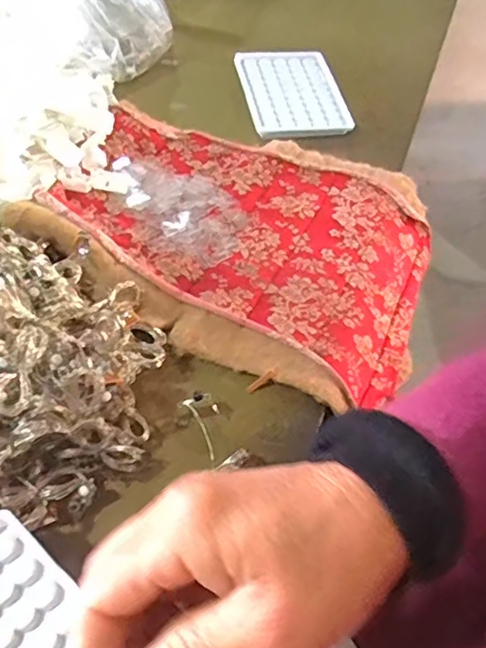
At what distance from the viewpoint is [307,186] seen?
0.491 metres

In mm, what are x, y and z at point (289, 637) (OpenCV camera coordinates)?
(15, 100, 181)

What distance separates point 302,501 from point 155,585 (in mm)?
58

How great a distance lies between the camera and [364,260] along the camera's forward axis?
447 mm

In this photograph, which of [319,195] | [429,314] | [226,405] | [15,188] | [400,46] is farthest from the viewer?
[429,314]

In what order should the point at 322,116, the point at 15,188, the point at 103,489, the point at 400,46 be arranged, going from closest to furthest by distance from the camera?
the point at 103,489, the point at 15,188, the point at 322,116, the point at 400,46

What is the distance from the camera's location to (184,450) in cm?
35.4

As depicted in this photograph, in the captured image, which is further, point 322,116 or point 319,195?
point 322,116

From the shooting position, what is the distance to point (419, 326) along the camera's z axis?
1418 millimetres

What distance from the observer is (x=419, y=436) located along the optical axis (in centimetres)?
21.6

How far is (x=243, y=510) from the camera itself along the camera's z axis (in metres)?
0.193

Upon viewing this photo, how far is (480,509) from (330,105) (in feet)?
1.500

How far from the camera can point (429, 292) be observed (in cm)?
140.9

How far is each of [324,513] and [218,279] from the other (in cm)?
25.5

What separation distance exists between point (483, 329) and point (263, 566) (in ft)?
4.413

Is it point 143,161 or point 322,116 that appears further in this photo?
point 322,116

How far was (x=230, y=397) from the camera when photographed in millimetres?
376

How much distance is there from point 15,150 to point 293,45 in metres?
0.368

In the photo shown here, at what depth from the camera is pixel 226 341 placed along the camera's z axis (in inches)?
15.42

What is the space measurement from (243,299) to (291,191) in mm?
128

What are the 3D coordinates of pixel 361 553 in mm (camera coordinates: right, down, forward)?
(40, 77, 189)

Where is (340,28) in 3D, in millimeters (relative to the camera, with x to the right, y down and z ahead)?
(117, -354, 679)

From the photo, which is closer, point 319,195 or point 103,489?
point 103,489
